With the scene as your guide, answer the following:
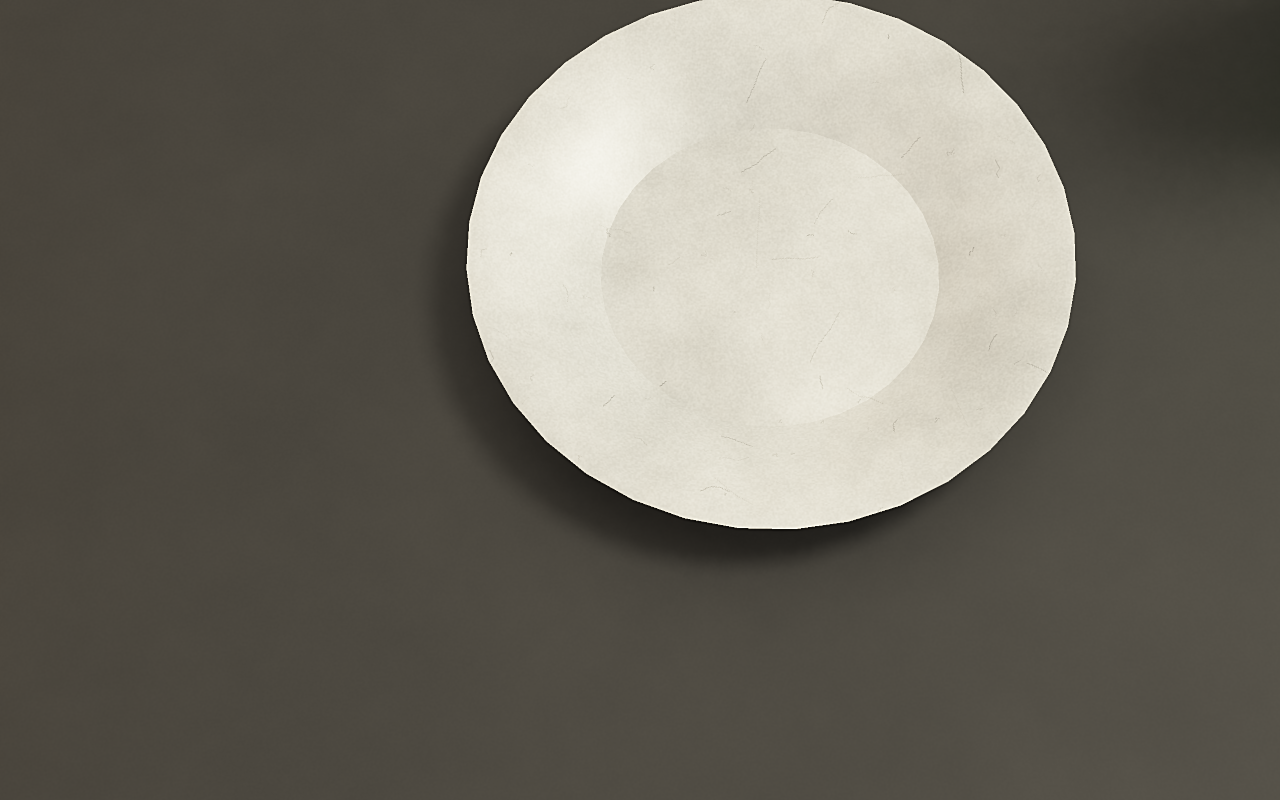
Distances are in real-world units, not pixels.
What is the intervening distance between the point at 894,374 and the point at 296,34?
0.196m

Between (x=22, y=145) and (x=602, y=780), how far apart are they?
0.245 m

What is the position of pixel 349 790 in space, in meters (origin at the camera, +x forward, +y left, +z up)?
(0.836, 0.073, -0.098)

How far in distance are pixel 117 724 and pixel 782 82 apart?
250 mm

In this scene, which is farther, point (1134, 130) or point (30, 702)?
point (1134, 130)

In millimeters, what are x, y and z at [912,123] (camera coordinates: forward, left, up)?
(906, -74, 75)

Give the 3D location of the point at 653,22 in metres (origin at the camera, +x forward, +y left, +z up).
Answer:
(0.914, -0.004, 0.103)

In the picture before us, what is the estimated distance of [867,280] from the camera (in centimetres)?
89.2

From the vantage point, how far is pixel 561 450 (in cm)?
85.7

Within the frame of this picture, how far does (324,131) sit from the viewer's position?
920 millimetres

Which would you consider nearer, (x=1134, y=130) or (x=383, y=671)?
(x=383, y=671)

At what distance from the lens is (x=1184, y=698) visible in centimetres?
84.3

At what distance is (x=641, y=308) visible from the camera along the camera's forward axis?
89.0 cm

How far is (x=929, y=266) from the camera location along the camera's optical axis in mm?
894

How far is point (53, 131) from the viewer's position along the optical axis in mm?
922

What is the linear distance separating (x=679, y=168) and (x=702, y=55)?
3.2cm

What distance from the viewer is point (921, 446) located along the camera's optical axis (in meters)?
0.860

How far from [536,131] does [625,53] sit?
0.112 feet

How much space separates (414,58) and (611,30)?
0.182 feet

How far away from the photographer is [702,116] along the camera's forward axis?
35.91 inches
